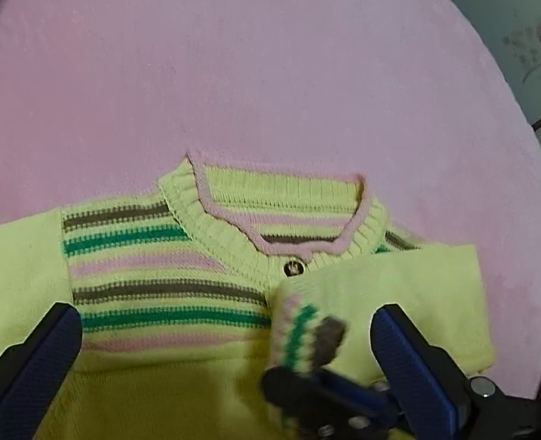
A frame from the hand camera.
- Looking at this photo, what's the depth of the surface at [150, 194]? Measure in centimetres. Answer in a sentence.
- Seen from the camera, the surface at [150, 194] lies at a depth of 20.9 cm.
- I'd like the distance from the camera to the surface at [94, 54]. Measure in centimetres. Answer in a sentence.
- In camera coordinates, the surface at [94, 54] has a depth of 23.5 cm.
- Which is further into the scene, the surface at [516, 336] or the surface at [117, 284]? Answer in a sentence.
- Depth comparison of the surface at [516, 336] and the surface at [117, 284]: the farther is the surface at [516, 336].
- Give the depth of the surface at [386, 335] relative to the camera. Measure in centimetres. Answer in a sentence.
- The camera sees the surface at [386, 335] at a depth of 10.5 cm.
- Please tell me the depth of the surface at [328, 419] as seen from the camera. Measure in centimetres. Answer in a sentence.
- In this image, the depth of the surface at [328, 419] is roughly 12.9 cm.
